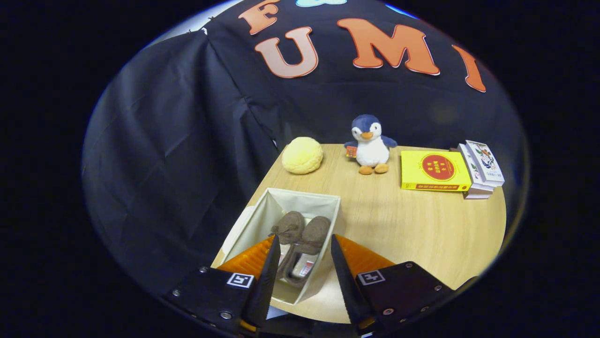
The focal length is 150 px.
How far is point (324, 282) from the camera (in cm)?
30.2
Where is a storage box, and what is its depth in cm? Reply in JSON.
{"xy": [262, 213], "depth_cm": 37.3}
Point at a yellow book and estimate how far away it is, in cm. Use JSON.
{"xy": [435, 171], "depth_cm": 38.2}
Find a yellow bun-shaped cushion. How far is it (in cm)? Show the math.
Location: (302, 155)
Edge pixels: (281, 157), (323, 153)
Size in the image = sqrt((323 - 281)**2 + (157 - 153)**2) = 42 px
Actual size ~ 16.1 cm
Distance = focal length * actual size / size in the image = 150 * 16.1 / 42 = 57.5 cm
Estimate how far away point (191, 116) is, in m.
0.582
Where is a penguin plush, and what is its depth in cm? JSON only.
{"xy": [370, 145], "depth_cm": 48.3}
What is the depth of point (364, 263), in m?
0.085
